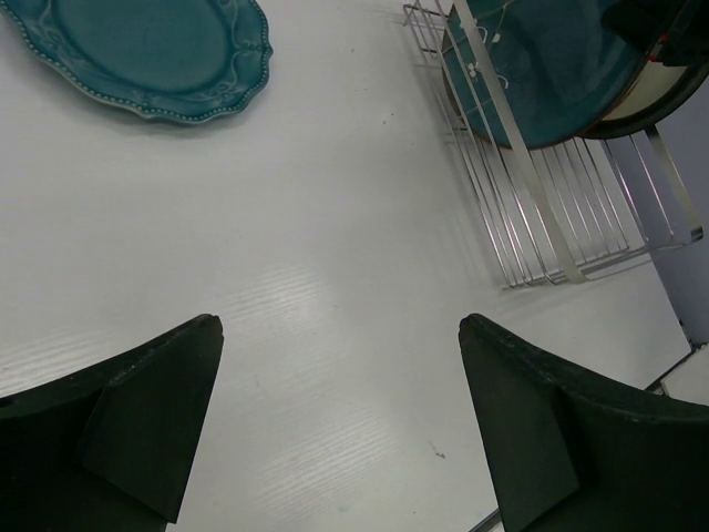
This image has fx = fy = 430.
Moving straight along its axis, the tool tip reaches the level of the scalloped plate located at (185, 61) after 29 centimeters.
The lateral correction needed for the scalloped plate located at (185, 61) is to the left.
